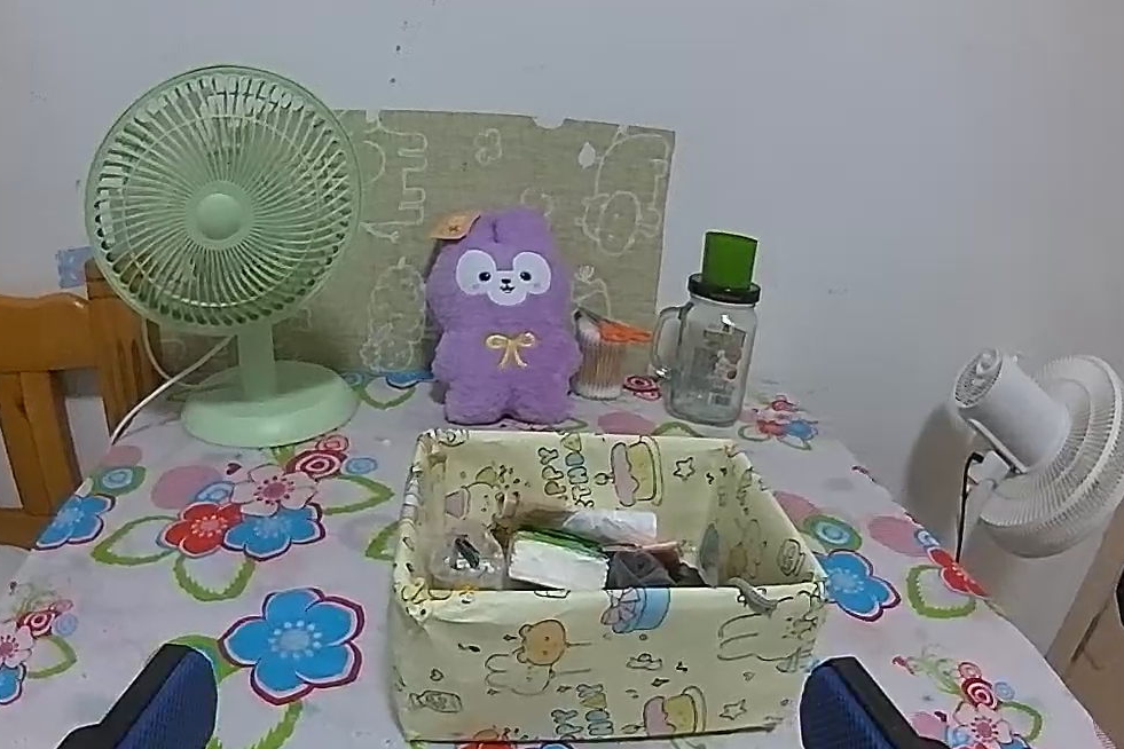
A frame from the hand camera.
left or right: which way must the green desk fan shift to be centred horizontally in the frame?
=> right
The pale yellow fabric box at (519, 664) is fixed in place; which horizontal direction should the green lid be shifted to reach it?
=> left
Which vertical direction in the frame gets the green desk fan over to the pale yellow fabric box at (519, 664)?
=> down
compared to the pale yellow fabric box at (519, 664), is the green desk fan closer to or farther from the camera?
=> farther
